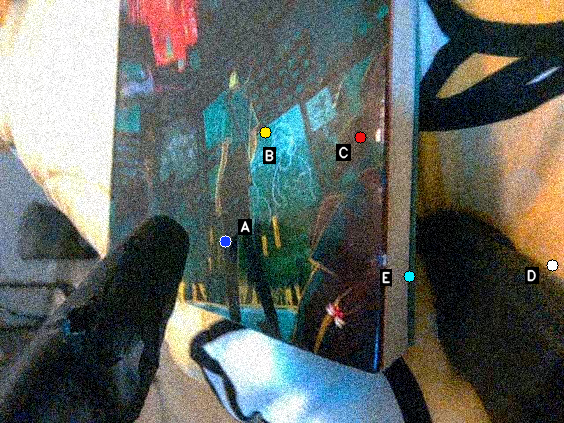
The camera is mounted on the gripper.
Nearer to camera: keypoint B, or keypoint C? Keypoint C.
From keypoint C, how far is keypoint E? ~31 mm.
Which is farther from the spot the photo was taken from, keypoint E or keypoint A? Keypoint A.
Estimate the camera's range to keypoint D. ~77 mm.
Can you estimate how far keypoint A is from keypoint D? ~86 mm.
